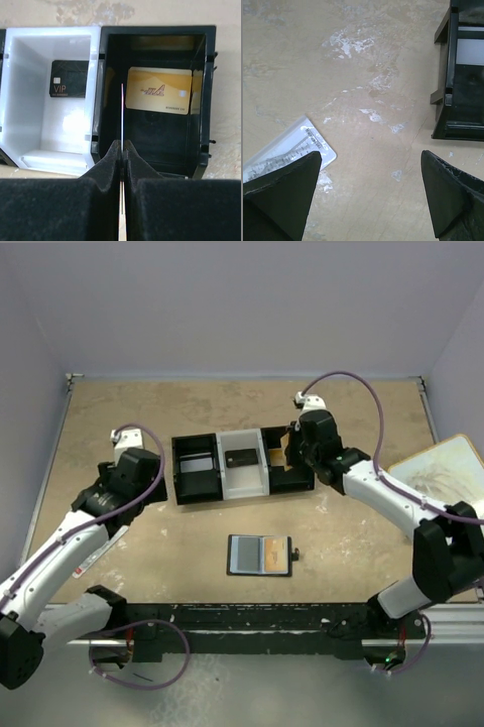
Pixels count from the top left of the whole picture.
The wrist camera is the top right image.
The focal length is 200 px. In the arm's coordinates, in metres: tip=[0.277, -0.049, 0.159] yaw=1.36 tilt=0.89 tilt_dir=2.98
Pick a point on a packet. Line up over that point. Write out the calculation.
Packet: pixel (283, 150)
Spot straight below the gripper: (379, 144)
Gap right in the picture ~ -0.145 m
Gap up in the picture ~ -0.011 m
Picture right, in the arm's axes = (cos(yaw), sin(yaw)) = (cos(1.36), sin(1.36)) = (0.209, 0.978)
Picture up, in the arm's axes = (-sin(yaw), cos(yaw)) = (-0.978, 0.209)
Move = gap right * picture right + gap up * picture up = -0.145 * (0.209, 0.978) + (-0.011) * (-0.978, 0.209) = (-0.020, -0.144) m
Goal = tip + move = (0.277, -0.049) + (-0.020, -0.144) = (0.257, -0.193) m
Length of the move = sqrt((-0.020)**2 + (-0.144)**2) = 0.145 m
Lined up before moving (within 0.02 m)? 0.145 >= 0.02, so no
